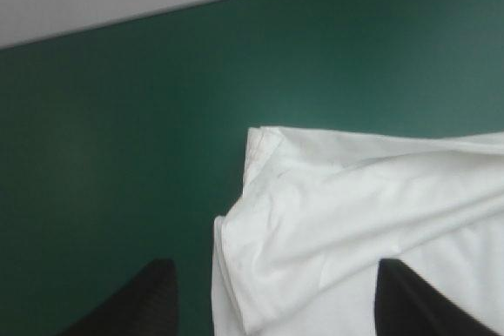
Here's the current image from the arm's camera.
Counting only the direction the gripper points, the white cloth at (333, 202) is ahead of the jaw tips by eighteen centimetres.
To reach the white cloth, the hand has to go right.
